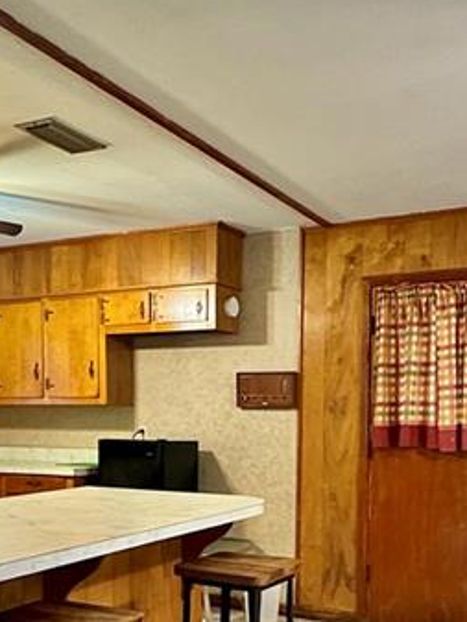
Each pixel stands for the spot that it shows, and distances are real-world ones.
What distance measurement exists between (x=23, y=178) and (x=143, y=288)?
1296 millimetres

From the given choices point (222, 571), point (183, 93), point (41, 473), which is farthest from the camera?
point (41, 473)

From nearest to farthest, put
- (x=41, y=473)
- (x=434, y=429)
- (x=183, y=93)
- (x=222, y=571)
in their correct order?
(x=222, y=571), (x=183, y=93), (x=434, y=429), (x=41, y=473)

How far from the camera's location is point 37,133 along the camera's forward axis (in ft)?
11.6

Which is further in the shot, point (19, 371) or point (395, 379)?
point (19, 371)

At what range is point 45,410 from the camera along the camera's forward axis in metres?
6.14

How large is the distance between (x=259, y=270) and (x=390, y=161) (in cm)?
160

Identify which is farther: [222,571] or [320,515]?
[320,515]

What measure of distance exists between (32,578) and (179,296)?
2.92 metres

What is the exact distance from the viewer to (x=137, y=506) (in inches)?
105

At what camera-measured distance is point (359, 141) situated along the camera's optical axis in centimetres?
355

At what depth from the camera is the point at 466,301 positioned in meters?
4.45

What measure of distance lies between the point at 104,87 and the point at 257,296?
93.4 inches

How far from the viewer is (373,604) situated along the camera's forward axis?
447 cm

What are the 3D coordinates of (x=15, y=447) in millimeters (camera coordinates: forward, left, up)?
(6208, 1810, -1147)

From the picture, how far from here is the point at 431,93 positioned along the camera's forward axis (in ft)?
9.99

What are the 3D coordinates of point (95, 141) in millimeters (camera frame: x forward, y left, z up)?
(3643, 623, 733)

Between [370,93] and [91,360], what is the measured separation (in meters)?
3.11

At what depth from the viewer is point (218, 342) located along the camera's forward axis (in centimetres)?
531

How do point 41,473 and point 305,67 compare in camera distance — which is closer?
point 305,67

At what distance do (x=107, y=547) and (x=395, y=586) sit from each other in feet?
9.69

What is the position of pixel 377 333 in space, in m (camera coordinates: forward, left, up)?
(4.72, -0.89, -0.16)

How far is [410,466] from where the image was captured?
4503 mm
